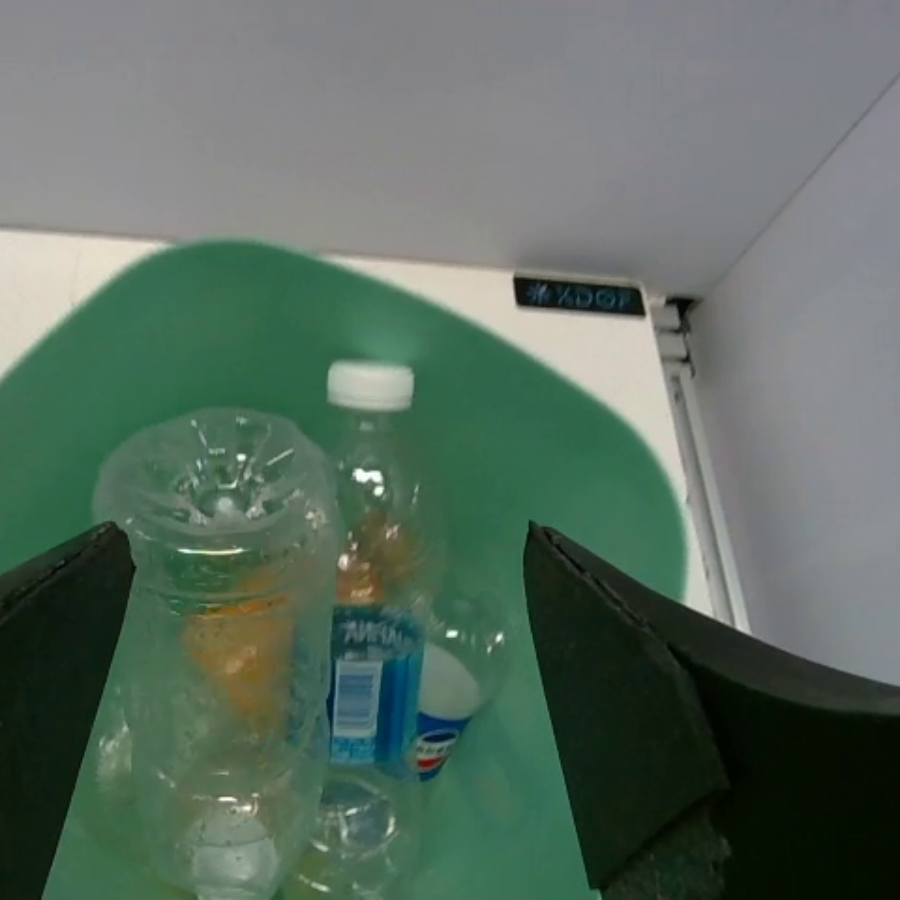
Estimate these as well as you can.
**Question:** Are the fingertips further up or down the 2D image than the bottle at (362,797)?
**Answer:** In the 2D image, the fingertips appear further up.

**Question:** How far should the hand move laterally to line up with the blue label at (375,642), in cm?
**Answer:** 1.3 centimeters right or so.

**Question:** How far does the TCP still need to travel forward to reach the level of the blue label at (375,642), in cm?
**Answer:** About 4.1 centimeters.

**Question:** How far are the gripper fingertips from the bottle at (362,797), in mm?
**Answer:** I estimate 192 millimeters.

